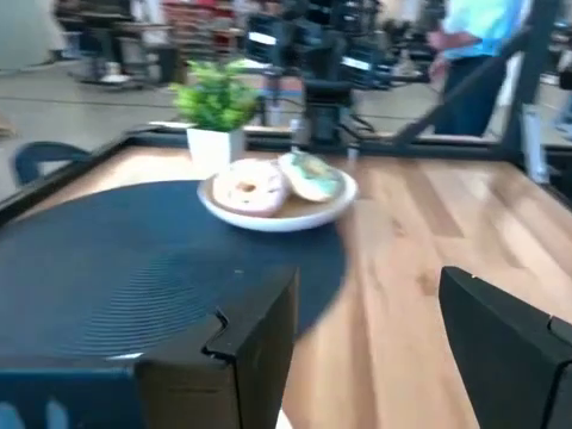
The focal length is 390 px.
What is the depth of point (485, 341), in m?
0.081
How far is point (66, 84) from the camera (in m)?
4.904
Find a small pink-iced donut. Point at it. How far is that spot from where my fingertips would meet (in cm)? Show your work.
Where the fingertips would meet: at (378, 285), depth ~ 11.0 cm
Small pink-iced donut: at (250, 188), depth ~ 47.1 cm
Forward = object depth - fingertip depth = 47.1 - 11.0 = 36.1 cm
Right of the fingertips ~ -12.2 cm
Down from the fingertips ~ -5.5 cm
Total distance = sqrt(forward**2 + right**2 + down**2) = sqrt(36.1**2 + (-12.2)**2 + (-5.5)**2) = 38.5 cm
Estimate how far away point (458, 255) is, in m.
0.439
